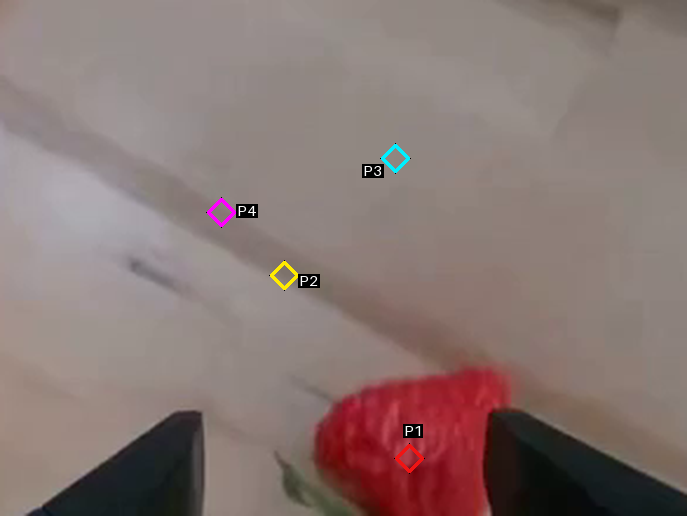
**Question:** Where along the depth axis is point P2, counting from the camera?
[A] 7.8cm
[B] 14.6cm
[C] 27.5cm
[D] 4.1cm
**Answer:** B

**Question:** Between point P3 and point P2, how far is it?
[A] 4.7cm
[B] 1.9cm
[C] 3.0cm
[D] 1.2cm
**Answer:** C

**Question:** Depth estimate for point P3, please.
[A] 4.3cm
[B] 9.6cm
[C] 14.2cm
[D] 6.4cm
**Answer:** C

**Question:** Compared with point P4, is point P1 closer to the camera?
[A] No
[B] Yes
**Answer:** B

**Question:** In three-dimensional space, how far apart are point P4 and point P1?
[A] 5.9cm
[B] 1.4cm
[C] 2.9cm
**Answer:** A

